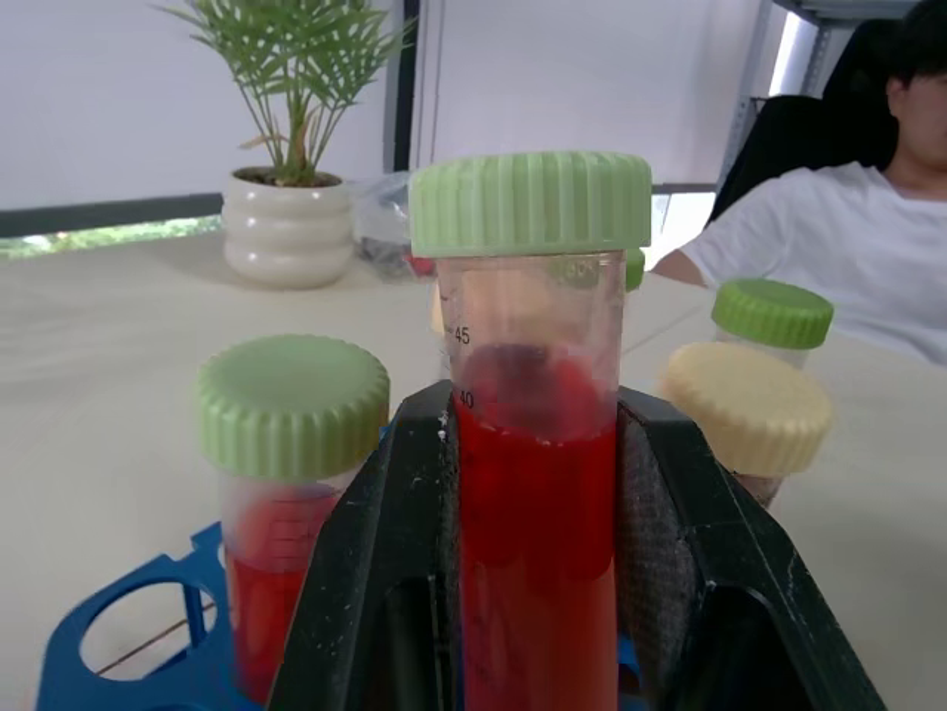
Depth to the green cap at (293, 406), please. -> 0.092m
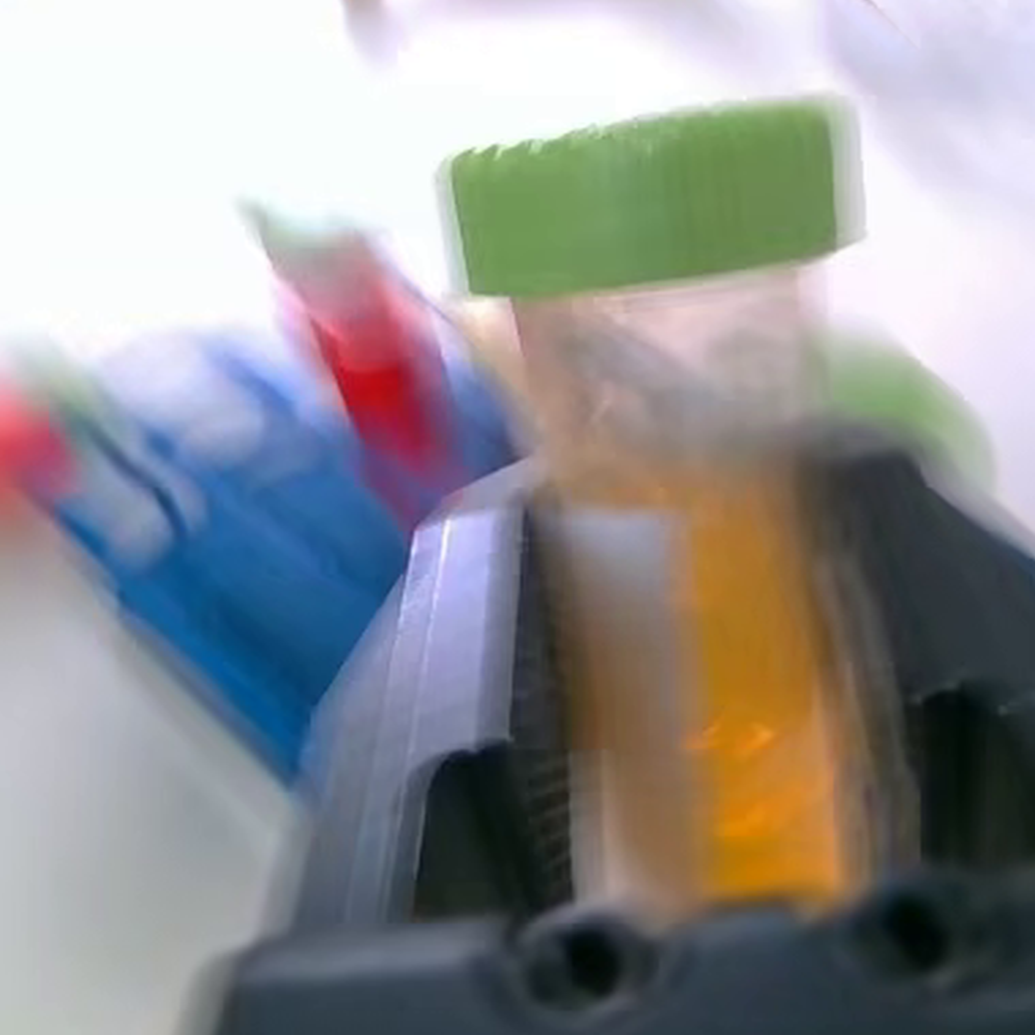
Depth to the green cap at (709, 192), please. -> 0.076m
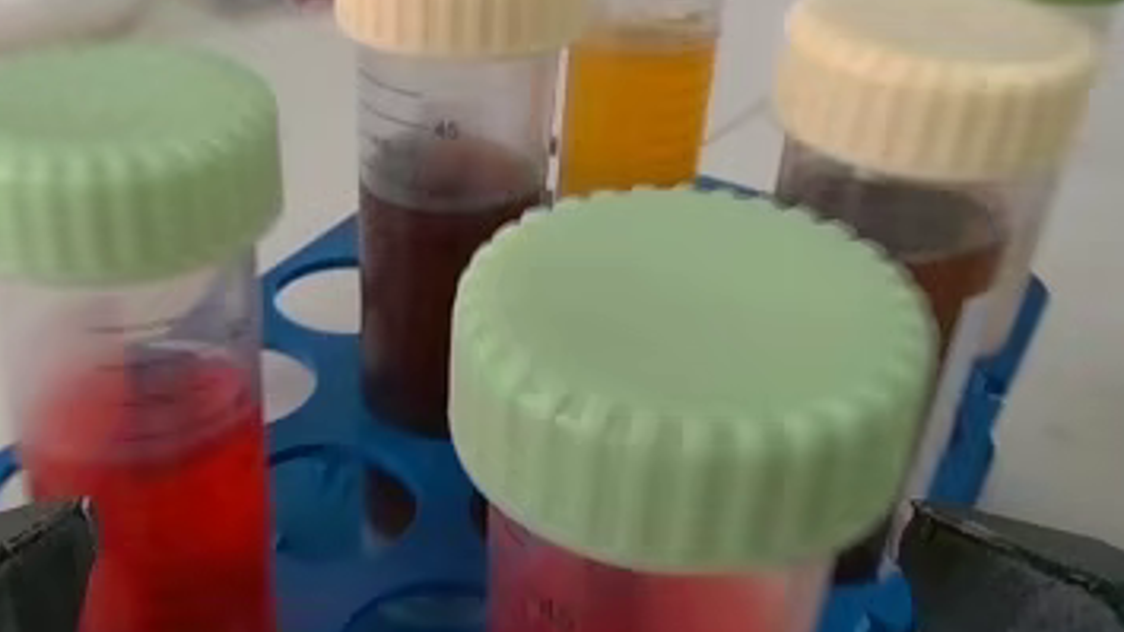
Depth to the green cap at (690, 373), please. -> 0.088m
